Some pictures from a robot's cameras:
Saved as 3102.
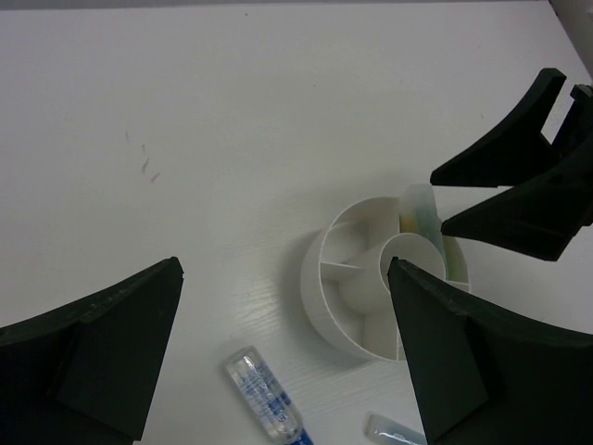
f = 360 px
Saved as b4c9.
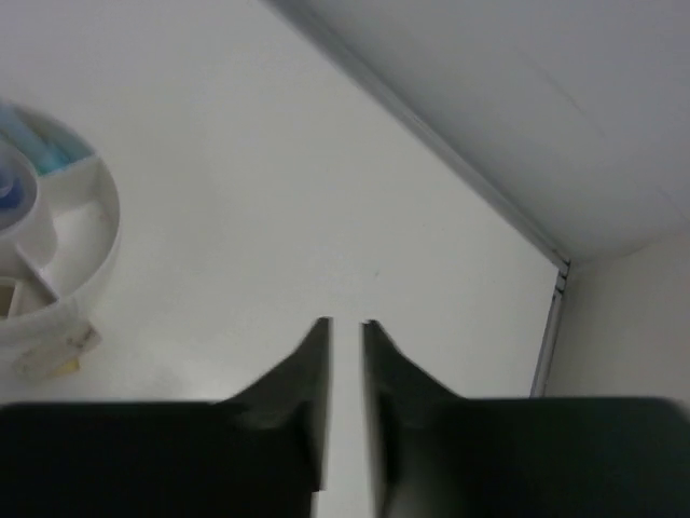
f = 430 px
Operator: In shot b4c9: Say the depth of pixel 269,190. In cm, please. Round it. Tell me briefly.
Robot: Roughly 45 cm from the viewpoint.
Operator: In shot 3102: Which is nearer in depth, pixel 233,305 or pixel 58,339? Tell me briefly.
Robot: Pretty sure it's pixel 58,339.
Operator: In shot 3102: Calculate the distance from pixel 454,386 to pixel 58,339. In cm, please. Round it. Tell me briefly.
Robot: 9 cm
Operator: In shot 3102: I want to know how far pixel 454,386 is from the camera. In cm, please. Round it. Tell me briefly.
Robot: Close to 9 cm.
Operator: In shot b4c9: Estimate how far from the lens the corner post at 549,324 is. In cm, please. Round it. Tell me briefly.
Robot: Somewhere near 64 cm.
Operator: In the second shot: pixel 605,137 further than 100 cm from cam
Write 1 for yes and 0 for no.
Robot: 0
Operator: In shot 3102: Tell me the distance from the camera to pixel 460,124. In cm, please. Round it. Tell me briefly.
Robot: The camera is 52 cm from pixel 460,124.
